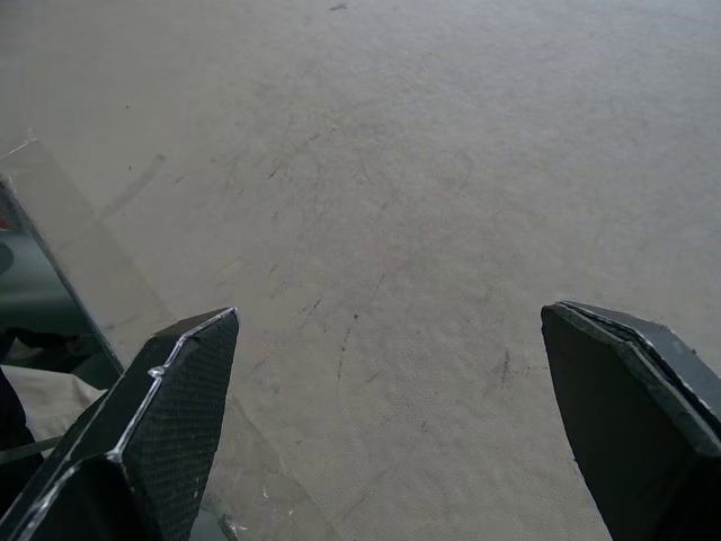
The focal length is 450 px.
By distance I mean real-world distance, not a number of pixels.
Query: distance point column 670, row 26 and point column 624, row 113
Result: about 2.2 in
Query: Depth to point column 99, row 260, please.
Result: about 6.6 in
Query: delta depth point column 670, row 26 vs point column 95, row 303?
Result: about 1.1 in
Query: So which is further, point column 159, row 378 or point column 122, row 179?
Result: point column 122, row 179
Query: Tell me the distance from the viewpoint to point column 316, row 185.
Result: about 6.8 in
